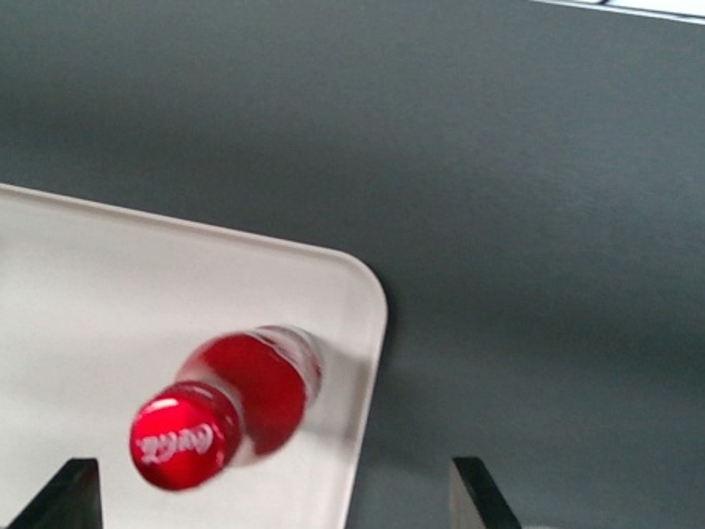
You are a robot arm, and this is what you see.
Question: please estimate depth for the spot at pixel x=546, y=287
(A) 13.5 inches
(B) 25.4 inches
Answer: (A)

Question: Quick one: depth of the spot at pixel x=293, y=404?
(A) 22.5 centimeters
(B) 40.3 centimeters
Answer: (A)

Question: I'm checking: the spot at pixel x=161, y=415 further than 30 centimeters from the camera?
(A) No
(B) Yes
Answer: (A)

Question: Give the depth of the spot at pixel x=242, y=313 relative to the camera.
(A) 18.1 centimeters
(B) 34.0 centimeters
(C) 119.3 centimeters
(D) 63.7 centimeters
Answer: (B)

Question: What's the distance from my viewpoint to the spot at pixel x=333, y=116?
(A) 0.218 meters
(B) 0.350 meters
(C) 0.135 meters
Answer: (B)

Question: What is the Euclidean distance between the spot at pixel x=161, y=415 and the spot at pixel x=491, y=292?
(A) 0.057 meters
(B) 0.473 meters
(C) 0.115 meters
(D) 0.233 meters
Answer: (D)

